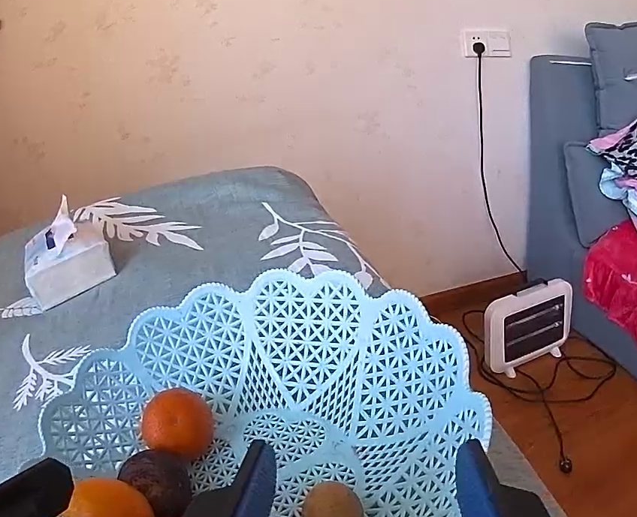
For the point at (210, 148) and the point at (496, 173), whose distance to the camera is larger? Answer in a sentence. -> The point at (496, 173) is deeper.
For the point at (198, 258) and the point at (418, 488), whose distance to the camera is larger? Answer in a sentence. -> The point at (198, 258) is deeper.
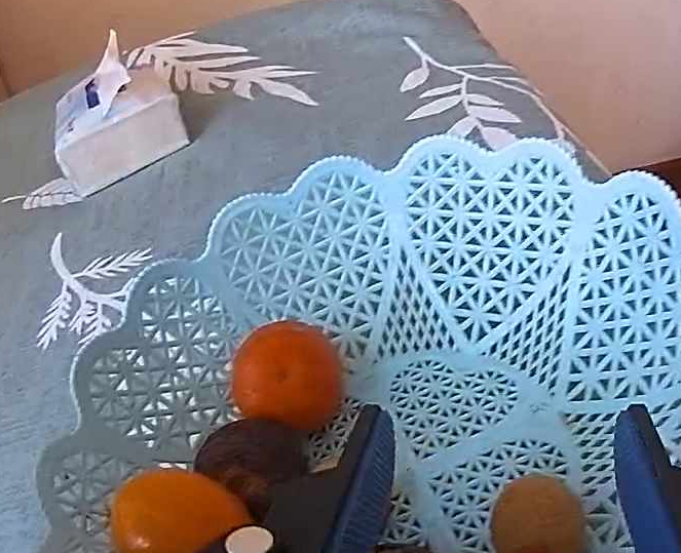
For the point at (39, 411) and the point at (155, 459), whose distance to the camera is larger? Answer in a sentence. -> The point at (39, 411) is deeper.
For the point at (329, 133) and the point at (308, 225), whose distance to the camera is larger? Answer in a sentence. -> The point at (329, 133) is deeper.
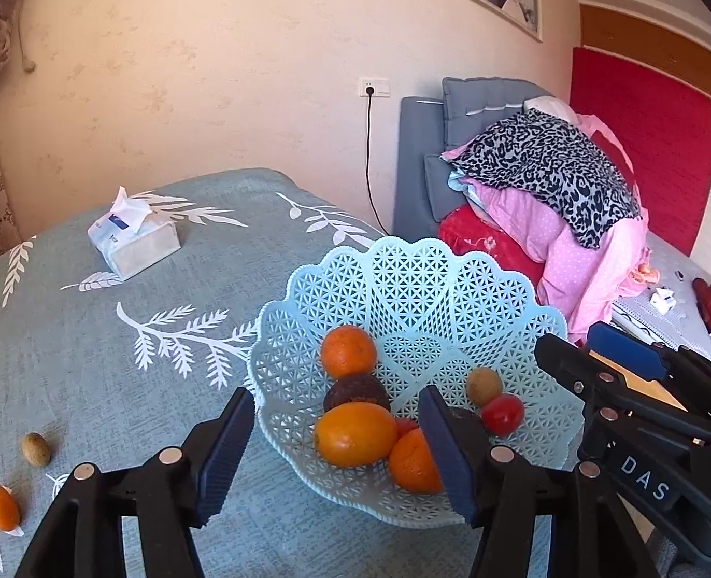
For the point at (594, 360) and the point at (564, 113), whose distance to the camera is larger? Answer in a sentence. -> The point at (564, 113) is deeper.
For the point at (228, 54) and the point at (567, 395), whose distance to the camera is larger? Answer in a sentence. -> The point at (228, 54) is deeper.
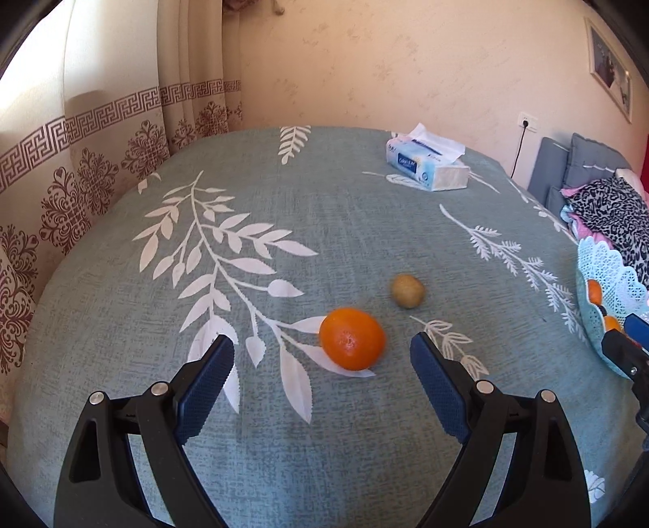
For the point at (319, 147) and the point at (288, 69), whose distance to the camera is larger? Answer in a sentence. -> The point at (288, 69) is deeper.
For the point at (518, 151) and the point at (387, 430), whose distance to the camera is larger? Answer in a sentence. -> The point at (518, 151) is deeper.
